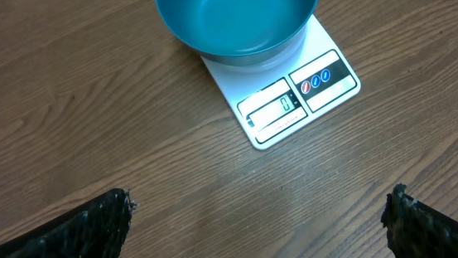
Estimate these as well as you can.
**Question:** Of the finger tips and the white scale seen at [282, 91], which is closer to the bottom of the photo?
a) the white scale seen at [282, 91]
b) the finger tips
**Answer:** b

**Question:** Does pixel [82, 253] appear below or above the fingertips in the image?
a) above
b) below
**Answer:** b

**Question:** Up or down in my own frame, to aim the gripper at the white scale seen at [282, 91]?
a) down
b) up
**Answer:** a

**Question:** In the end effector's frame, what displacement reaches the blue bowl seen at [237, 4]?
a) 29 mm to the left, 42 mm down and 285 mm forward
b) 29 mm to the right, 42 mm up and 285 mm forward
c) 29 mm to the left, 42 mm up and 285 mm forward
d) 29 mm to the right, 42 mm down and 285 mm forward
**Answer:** c

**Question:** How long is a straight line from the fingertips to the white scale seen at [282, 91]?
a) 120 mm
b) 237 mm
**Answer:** b

